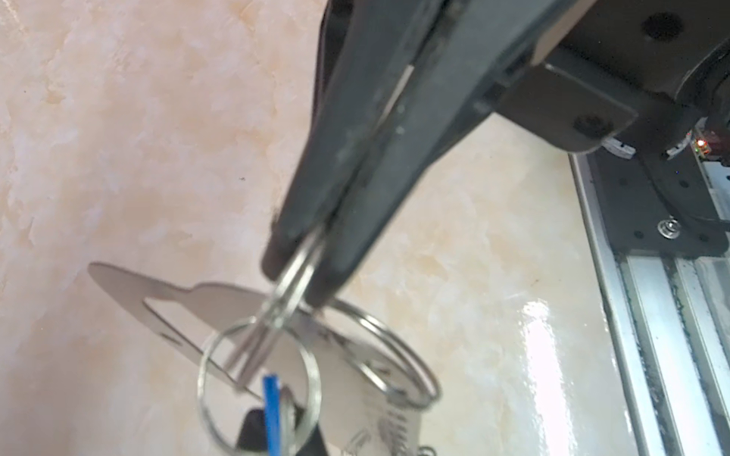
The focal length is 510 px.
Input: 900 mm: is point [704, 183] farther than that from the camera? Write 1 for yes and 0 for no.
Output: 0
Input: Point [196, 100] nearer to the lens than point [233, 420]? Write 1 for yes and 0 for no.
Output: 0
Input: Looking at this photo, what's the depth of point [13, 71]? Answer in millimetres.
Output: 454 mm
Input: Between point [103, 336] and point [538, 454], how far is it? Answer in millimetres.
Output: 288 mm
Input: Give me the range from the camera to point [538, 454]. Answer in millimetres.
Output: 342 mm
